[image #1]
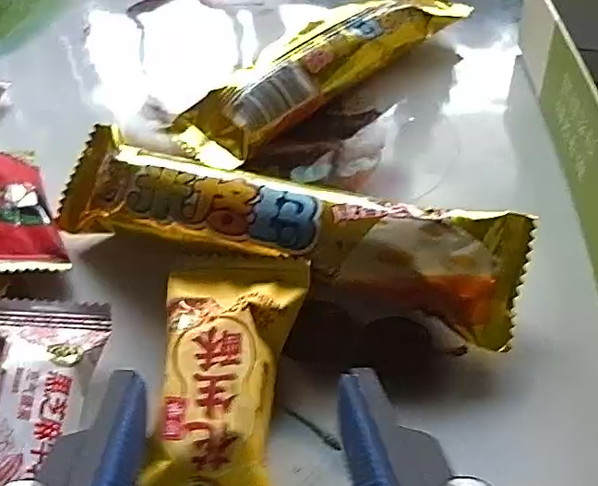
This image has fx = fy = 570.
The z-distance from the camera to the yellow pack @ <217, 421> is 5 inches.
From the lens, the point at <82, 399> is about 5 inches away.
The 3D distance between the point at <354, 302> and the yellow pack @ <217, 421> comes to 2 inches.
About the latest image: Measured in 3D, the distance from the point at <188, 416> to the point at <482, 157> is 5 inches.
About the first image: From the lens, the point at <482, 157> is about 7 inches away.
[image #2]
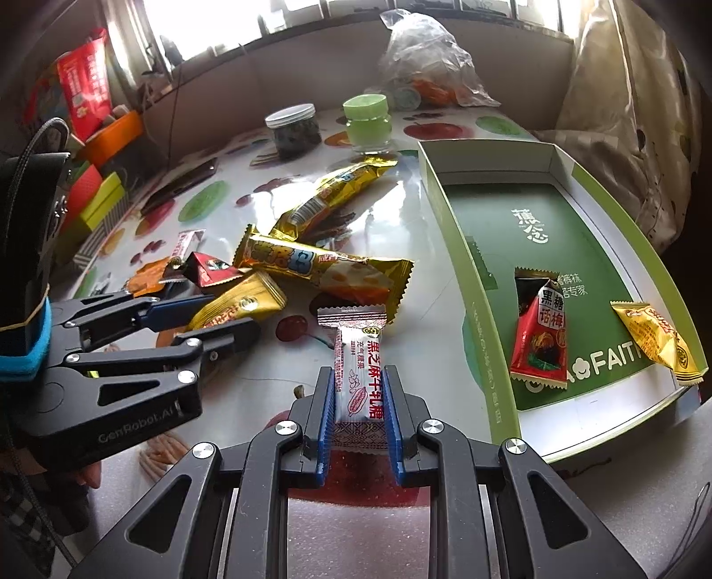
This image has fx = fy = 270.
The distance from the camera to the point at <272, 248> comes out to 7 inches.
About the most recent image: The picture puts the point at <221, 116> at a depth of 19 inches.
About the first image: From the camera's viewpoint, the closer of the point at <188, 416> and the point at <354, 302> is the point at <188, 416>.
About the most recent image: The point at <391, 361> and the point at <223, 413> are 4 inches apart.
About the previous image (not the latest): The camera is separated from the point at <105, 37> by 10 inches.
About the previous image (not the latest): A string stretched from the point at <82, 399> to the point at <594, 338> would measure 5 inches.
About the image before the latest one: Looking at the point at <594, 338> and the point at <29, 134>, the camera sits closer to the point at <594, 338>.
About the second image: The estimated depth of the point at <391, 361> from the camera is 5 inches.
